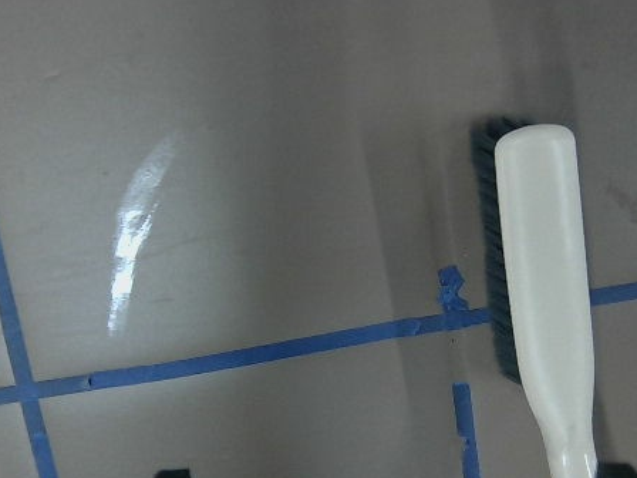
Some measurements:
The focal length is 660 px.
[INFO] camera range to the surface at (553, 275) (centimeters): 30.9
[INFO] the surface at (562, 87) camera range (centimeters): 34.9
[INFO] the surface at (191, 161) distance from lens (centimeters): 35.2
[INFO] sensor-to-surface at (67, 36) distance (centimeters): 34.2
[INFO] the surface at (100, 128) depth estimate (centimeters): 34.9
[INFO] the surface at (250, 428) observed depth (centimeters): 37.5
[INFO] depth at the surface at (66, 396) (centimeters): 37.2
[INFO] Distance (the surface at (250, 428), the surface at (66, 396)) (centimeters): 10.5
